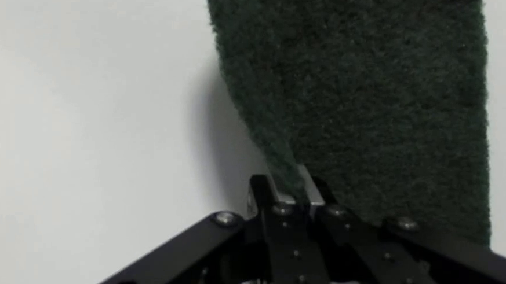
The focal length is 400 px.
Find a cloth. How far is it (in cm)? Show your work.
Position in the image: (381, 78)
Edge pixels: (230, 96), (486, 96)
Span in the image = 486 - 230 = 256 px
Actual span ~ 9.9 cm
Distance = focal length * actual span / span in the image = 400 * 9.9 / 256 = 15.5 cm
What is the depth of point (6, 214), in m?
0.17
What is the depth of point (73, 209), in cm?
17.4
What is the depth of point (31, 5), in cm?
15.7
